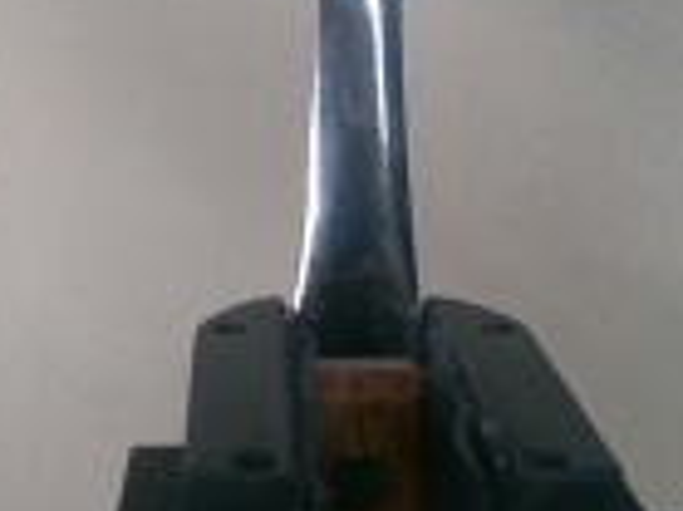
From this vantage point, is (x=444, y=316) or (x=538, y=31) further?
(x=538, y=31)

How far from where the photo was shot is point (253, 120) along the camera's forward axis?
17.0 cm

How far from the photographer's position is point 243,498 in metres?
0.072

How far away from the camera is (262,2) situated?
17.2cm

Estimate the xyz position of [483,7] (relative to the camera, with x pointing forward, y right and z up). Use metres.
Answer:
(0.168, 0.021, 0.038)

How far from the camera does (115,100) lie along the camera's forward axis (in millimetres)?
173

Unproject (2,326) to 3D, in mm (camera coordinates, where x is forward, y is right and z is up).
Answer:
(172, -56, -12)

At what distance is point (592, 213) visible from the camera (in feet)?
0.533

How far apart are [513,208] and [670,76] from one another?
0.030 m

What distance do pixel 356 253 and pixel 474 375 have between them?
0.016 meters

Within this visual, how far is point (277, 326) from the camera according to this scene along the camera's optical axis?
3.72 inches

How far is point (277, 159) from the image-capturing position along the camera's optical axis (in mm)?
169

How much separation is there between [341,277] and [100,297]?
84 millimetres

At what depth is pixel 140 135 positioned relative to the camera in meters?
0.172

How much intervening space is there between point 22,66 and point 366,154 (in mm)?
101

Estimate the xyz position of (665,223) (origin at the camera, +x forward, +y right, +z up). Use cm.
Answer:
(16.1, 4.7, 0.4)

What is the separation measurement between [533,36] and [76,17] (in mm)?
73

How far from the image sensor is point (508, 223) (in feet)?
0.537

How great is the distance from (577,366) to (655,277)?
0.017 m
